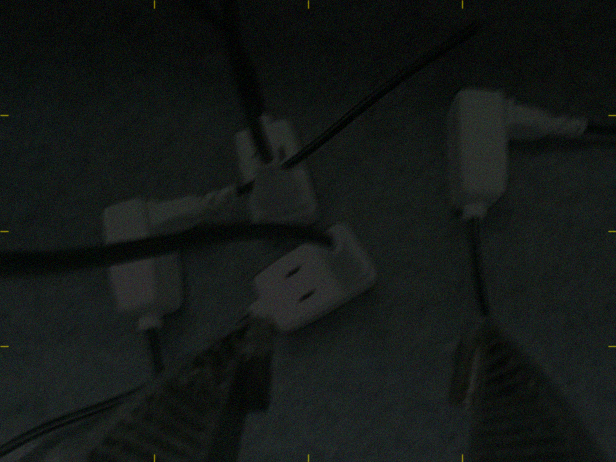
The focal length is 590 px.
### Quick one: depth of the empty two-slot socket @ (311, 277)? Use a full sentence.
The photo places the empty two-slot socket @ (311, 277) at a depth of 25.0 centimetres.

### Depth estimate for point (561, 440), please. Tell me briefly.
The range from the camera to point (561, 440) is 8.9 centimetres.

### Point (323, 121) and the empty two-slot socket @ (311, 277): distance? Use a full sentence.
The actual distance between point (323, 121) and the empty two-slot socket @ (311, 277) is close to 8.2 centimetres.

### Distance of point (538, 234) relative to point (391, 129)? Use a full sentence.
A straight line from point (391, 129) to point (538, 234) would be 8.3 centimetres long.

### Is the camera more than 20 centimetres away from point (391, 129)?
Yes.

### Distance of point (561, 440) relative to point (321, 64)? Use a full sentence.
The real-world distance between point (321, 64) and point (561, 440) is approximately 23.6 centimetres.

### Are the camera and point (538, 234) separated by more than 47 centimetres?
No.

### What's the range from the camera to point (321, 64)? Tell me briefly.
In camera coordinates, point (321, 64) has a depth of 29.2 centimetres.

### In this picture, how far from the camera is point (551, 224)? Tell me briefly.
Point (551, 224) lies at roughly 26.4 centimetres from the camera.

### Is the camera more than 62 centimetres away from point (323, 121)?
No.

